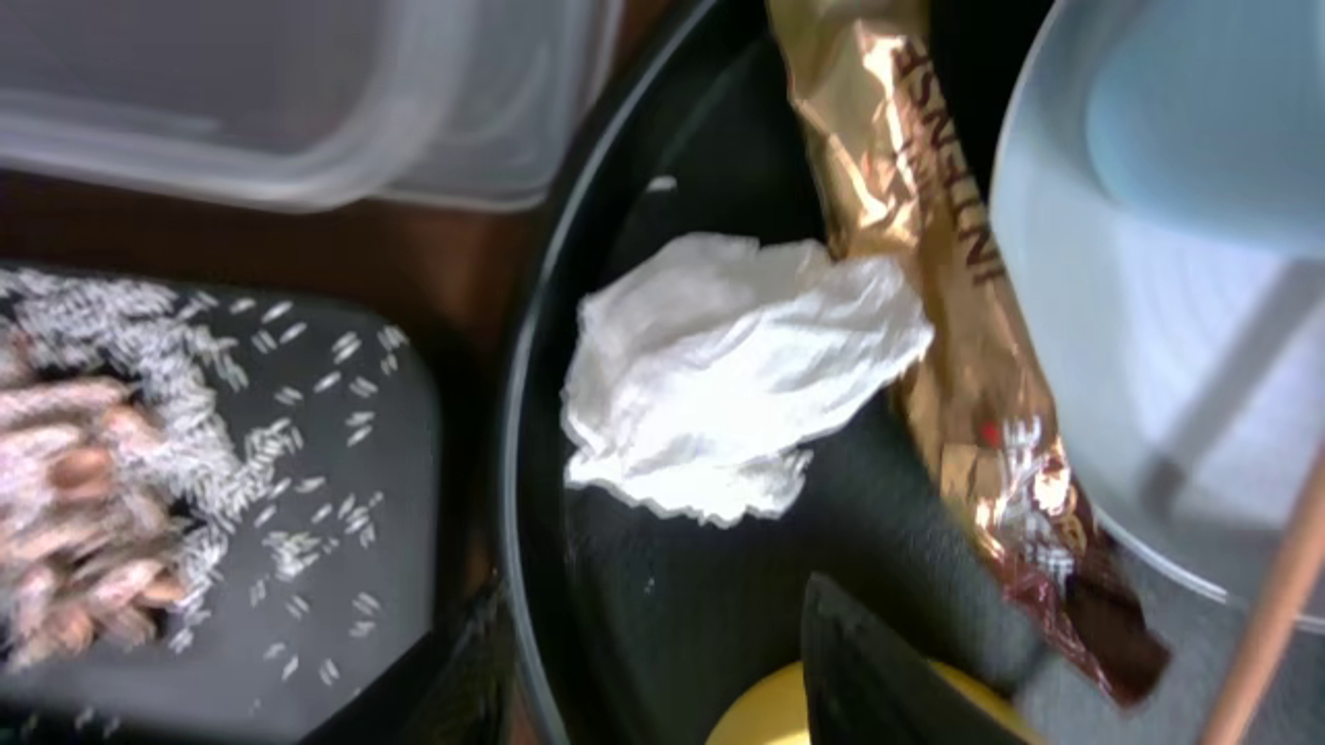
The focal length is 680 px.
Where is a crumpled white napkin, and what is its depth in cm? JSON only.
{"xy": [735, 373], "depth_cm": 14.1}
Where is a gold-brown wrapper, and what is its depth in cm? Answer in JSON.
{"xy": [972, 311], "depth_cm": 13.9}
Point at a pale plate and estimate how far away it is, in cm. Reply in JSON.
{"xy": [1183, 290], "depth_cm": 16.3}
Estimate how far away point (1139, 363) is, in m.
0.17
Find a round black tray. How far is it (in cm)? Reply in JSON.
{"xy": [624, 559], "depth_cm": 19.5}
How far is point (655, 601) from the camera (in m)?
0.20
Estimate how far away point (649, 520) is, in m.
0.19
